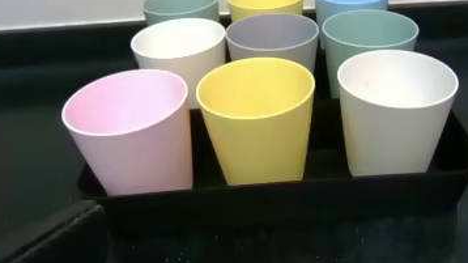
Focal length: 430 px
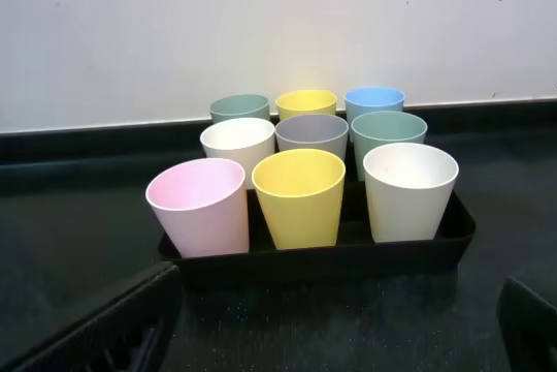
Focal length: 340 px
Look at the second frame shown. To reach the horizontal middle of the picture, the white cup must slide left.
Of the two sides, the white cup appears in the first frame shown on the right.
